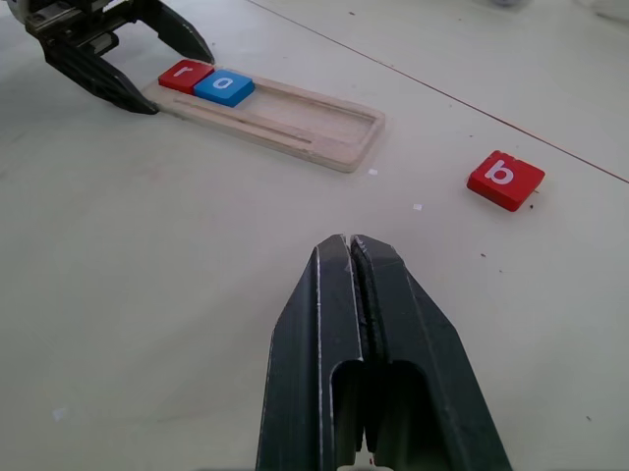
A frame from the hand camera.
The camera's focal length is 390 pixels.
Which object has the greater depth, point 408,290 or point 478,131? Point 478,131.
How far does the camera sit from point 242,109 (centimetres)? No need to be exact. Approximately 27 cm.
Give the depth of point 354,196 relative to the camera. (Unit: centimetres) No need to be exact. Approximately 22 cm.
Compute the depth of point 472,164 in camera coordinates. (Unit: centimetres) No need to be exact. Approximately 23 cm.
